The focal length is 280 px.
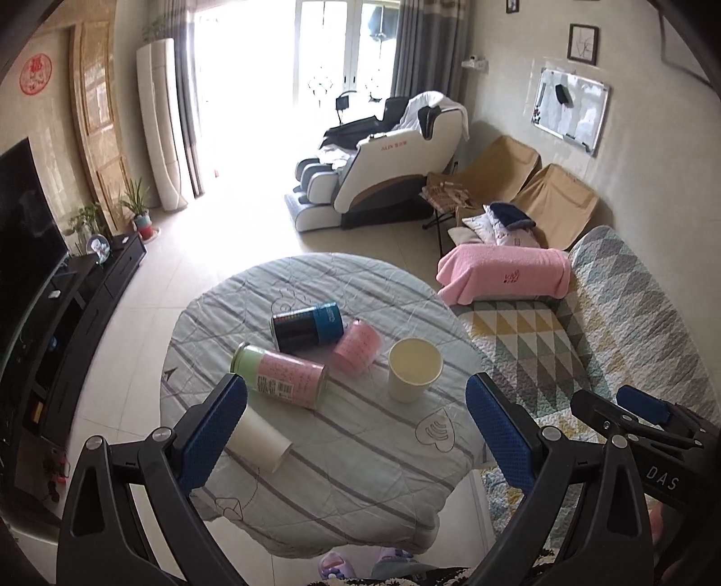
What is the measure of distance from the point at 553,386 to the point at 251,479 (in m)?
0.99

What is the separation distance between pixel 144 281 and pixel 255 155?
2.05 metres

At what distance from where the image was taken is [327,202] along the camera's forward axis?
6.054ft

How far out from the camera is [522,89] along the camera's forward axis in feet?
4.12

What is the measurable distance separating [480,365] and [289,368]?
0.34 metres

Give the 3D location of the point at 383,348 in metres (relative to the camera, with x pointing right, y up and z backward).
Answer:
(0.050, -0.088, -0.466)

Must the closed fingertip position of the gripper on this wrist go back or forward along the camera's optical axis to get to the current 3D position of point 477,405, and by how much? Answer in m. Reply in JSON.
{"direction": "back", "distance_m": 0.029}

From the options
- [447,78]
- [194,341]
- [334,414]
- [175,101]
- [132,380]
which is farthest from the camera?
[447,78]

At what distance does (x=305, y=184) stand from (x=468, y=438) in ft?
6.16

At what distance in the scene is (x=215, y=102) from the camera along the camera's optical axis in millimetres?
2254

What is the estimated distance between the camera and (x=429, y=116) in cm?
156.8

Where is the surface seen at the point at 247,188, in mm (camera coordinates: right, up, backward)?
(-1077, 1091, -2518)

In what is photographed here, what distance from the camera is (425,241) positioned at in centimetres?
202.1

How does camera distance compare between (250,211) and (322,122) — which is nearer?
(250,211)

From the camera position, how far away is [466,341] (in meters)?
0.49

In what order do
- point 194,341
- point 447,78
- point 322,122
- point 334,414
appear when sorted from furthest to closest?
1. point 322,122
2. point 447,78
3. point 194,341
4. point 334,414

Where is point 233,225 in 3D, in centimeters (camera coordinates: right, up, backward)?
(-96.9, 57.2, -203.2)

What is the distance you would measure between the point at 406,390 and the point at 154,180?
9.752ft

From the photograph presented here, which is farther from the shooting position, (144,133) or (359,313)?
(144,133)

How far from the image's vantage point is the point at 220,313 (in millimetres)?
491

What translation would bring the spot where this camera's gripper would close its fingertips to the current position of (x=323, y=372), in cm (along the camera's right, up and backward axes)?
(-4.2, -6.9, -23.8)

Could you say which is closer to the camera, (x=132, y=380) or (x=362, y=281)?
(x=362, y=281)

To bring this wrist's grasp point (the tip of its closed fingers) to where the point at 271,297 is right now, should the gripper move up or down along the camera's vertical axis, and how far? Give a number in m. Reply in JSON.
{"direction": "up", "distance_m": 0.033}

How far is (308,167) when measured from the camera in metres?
1.85

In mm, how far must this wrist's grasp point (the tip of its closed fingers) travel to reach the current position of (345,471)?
271

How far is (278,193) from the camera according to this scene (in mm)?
2439

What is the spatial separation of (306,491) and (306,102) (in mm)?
2952
